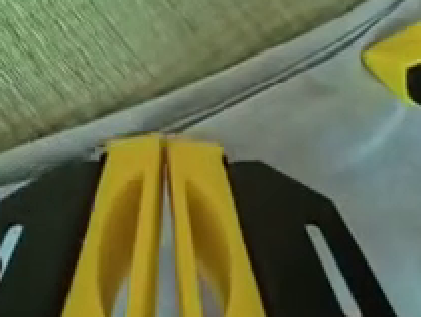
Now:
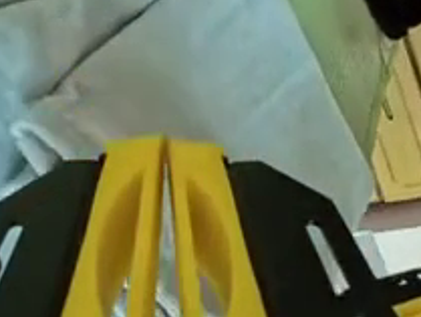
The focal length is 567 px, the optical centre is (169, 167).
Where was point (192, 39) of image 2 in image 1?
[360, 134]
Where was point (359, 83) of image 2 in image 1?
out of view
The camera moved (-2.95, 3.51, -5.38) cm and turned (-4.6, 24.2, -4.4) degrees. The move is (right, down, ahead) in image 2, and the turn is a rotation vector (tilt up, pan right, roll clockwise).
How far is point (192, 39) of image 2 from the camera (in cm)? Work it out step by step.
Same point in image 1: (360, 134)
Lens distortion: too large to triangulate
Depth by eye: about 27.8 cm
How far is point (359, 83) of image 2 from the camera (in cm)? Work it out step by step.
Same point in image 1: out of view, so can't triangulate
Depth by eye: about 50.1 cm
